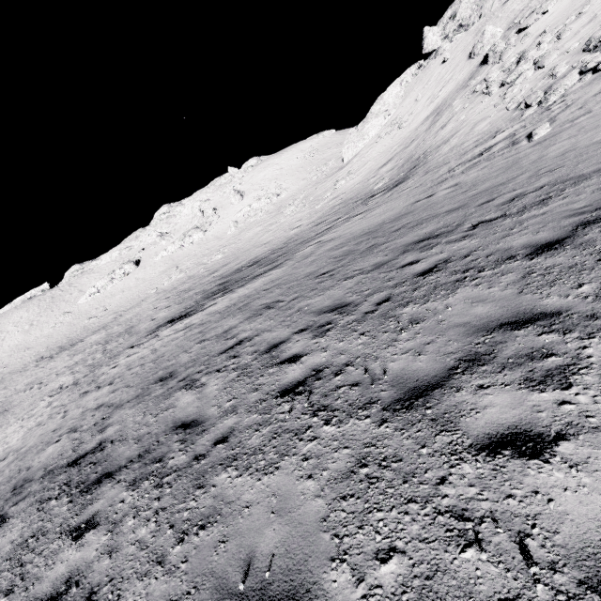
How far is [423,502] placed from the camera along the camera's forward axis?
2514mm

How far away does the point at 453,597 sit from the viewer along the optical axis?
1.93 m

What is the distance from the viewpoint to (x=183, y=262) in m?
52.0

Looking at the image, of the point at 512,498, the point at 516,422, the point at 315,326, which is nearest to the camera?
the point at 512,498

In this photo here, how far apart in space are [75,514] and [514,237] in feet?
31.7

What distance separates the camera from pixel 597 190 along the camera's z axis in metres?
6.54

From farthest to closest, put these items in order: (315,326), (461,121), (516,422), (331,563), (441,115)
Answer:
(441,115) → (461,121) → (315,326) → (516,422) → (331,563)

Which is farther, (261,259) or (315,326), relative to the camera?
(261,259)

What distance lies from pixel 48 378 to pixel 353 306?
36.0 metres

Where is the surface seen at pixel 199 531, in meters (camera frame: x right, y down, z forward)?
(-1.13, 2.58, 3.36)

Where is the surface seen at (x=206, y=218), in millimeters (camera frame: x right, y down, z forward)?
(-19060, -16594, 60688)

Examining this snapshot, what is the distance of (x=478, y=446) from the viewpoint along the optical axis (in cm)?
272

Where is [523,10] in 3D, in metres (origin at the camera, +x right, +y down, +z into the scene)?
(20.40, -26.50, 27.48)

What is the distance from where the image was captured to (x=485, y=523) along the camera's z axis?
2.20 m

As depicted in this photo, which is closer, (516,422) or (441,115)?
(516,422)

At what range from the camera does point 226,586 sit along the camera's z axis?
2.66 m

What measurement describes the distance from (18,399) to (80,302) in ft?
105

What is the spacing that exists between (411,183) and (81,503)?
76.2 feet

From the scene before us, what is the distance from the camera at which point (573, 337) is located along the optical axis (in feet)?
10.9

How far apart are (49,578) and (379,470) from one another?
4.52 meters

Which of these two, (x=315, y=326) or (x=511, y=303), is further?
(x=315, y=326)

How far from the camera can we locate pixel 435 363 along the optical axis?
4.00 meters

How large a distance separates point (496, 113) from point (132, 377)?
2739 centimetres
